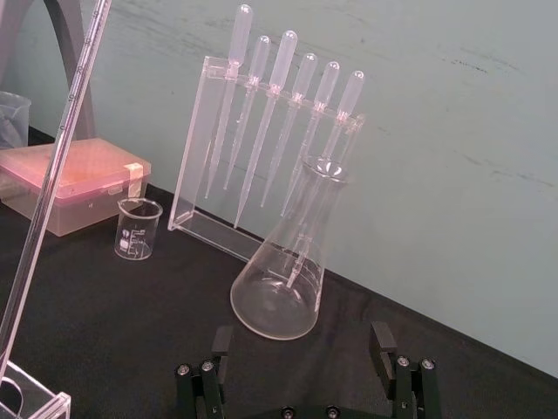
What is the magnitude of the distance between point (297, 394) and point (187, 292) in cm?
13.0

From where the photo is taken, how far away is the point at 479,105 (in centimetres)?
53.6

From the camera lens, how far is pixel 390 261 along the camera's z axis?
2.184 feet

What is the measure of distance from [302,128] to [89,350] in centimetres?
50.7

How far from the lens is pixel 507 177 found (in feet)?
1.821

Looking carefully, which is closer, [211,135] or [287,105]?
[287,105]

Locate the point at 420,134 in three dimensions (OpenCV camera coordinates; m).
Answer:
(0.234, -0.136, 0.578)

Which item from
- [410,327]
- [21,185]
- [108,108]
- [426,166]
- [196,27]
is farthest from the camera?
[108,108]

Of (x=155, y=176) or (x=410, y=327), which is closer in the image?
(x=410, y=327)

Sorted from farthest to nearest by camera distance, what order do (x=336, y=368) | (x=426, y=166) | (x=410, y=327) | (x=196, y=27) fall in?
(x=196, y=27)
(x=426, y=166)
(x=410, y=327)
(x=336, y=368)

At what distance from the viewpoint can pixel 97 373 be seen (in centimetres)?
22.6

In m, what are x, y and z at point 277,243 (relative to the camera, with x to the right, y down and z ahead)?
(-0.004, 0.025, 0.296)

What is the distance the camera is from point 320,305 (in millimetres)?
362

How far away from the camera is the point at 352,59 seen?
57.6 cm

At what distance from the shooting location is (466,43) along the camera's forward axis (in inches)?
20.35

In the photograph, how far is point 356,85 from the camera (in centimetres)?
30.2

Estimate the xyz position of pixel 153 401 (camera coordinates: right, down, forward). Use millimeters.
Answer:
(-84, 121, 222)

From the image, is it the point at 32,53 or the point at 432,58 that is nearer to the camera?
the point at 432,58

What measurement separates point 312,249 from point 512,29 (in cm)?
47.6

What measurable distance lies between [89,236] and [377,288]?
537 mm

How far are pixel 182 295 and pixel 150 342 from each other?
5.8 cm

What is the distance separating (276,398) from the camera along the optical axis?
0.252 m

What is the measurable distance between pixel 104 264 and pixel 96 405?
0.135m
